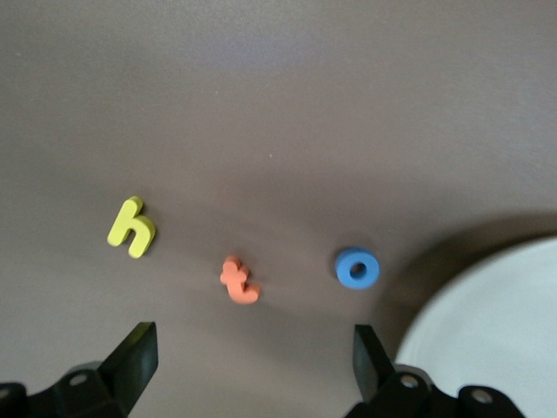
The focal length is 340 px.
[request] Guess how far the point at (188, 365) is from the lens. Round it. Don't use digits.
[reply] twenty-four centimetres
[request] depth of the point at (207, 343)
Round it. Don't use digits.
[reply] twenty-three centimetres
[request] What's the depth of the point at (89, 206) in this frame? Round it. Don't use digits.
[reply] twenty-one centimetres
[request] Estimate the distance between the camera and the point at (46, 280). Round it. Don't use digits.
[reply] twenty-three centimetres
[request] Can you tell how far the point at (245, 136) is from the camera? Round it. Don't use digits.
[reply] nineteen centimetres
